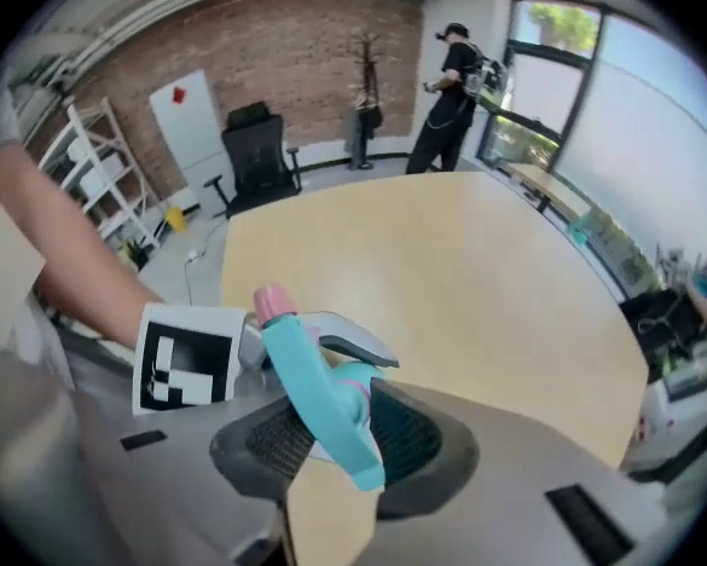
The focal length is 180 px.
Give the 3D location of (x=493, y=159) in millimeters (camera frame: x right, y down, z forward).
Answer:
(1767, -1572, 1745)

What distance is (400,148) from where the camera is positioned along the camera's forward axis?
265.7 cm

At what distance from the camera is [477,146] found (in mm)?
1812

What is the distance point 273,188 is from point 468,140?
2.32 m

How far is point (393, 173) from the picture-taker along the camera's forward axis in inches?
96.18

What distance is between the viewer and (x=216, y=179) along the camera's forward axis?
1.00m

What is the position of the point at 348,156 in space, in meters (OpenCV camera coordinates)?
(-0.065, -1.949, 2.517)

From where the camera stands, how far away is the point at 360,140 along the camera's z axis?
7.111 ft

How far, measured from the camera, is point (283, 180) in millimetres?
1441

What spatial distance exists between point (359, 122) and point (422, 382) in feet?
9.24

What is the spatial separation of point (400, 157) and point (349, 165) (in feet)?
3.22

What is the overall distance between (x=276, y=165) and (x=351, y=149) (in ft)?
4.60

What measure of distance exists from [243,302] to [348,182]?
2417mm

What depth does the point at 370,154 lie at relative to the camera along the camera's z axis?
260.6cm

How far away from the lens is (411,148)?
2.70m

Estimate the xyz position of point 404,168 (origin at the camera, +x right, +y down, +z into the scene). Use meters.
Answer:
(0.790, -1.772, 2.546)

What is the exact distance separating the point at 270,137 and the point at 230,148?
340 mm

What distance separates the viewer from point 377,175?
94.16 inches
